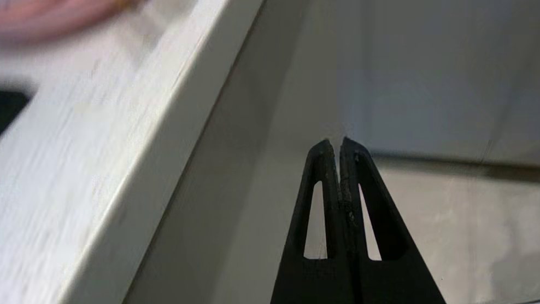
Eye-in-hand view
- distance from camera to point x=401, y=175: 107.8 cm.
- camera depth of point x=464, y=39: 66.1 cm.
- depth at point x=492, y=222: 93.4 cm.
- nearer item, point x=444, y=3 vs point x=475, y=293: Point x=444, y=3.
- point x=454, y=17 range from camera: 63.1 cm.
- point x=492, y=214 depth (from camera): 94.6 cm.
